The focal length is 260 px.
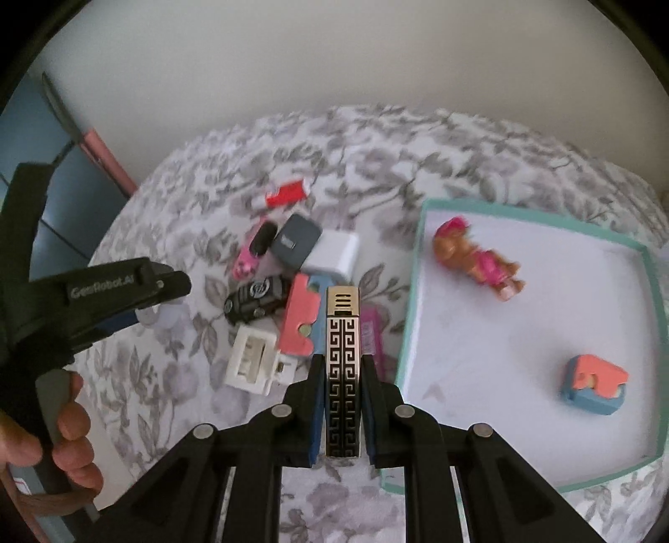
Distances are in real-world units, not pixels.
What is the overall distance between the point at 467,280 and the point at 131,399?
1.312 feet

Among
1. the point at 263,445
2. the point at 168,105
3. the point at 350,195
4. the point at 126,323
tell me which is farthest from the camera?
the point at 168,105

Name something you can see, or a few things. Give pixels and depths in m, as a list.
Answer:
- floral cloth (201, 234): 0.317 m
- patterned lighter (342, 368): 0.109 m
- teal tray (535, 213): 0.177 m
- toy car (255, 299): 0.213 m

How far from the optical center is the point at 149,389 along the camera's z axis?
22.8 cm

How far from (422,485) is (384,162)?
321mm

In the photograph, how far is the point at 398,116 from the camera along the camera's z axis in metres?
0.341

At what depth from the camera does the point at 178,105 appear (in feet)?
1.682

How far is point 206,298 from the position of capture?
26.2 centimetres

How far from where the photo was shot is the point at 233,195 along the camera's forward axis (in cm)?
34.1

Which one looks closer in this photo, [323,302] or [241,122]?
[323,302]

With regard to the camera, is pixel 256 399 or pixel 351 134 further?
pixel 351 134

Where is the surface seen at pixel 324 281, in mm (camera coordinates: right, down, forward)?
(-12, -11, 211)

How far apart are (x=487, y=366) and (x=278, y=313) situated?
18.0 centimetres

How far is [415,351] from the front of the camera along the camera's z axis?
0.598ft

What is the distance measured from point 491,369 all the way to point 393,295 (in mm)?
100

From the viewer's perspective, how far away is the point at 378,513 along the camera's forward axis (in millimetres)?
134

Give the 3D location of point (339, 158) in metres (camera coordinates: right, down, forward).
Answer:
(0.000, -0.183, 0.313)

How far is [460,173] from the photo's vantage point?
248 mm
